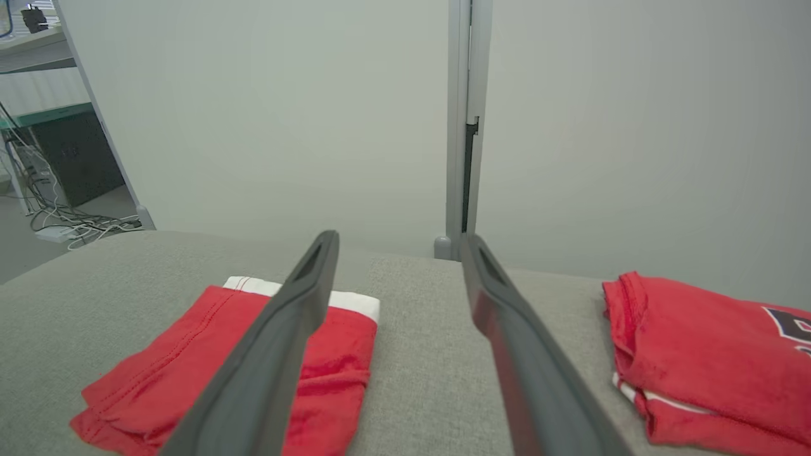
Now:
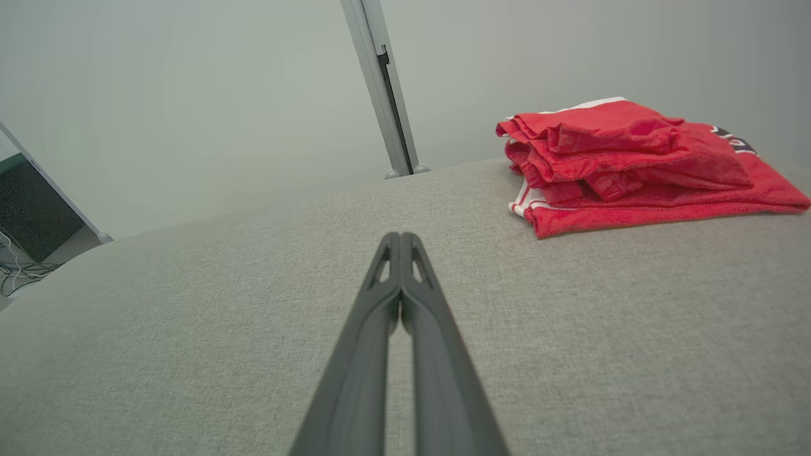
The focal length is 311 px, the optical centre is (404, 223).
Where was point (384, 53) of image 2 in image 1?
[474, 124]
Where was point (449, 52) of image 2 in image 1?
[542, 141]
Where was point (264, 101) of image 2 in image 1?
[340, 135]
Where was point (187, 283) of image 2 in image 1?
hidden
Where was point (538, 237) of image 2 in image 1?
[651, 441]
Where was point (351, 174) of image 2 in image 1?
[401, 227]
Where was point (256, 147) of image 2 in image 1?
[317, 175]
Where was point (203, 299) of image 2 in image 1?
hidden
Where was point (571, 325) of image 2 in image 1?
out of view
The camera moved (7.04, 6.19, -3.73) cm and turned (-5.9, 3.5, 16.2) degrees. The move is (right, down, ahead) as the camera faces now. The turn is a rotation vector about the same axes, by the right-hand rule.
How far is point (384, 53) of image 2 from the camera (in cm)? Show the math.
Match in image 1: (474, 124)
Lens distortion: small
Corrected for the turn = (474, 124) rotated by (5.9, -3.5, -16.2) degrees = (421, 75)
Parallax in x = 421 - 384 = 37 px
Pixels from centre = 421 - 404 = 17 px
Depth = (focal length · move right - pixels from centre · move ahead) / parallax = (311 · 7.04 - 17 · (-3.73)) / 37 = (2189.44 - (-63.41)) / 37 = 2252.85 / 37 = 60.9 cm
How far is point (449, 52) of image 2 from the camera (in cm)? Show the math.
Match in image 1: (542, 141)
Lens distortion: small
Corrected for the turn = (542, 141) rotated by (5.9, -3.5, -16.2) degrees = (492, 75)
Parallax in x = 492 - 449 = 43 px
Pixels from centre = 492 - 404 = 88 px
Depth = (focal length · move right - pixels from centre · move ahead) / parallax = (311 · 7.04 - 88 · (-3.73)) / 43 = (2189.44 - (-328.24)) / 43 = 2517.68 / 43 = 58.6 cm
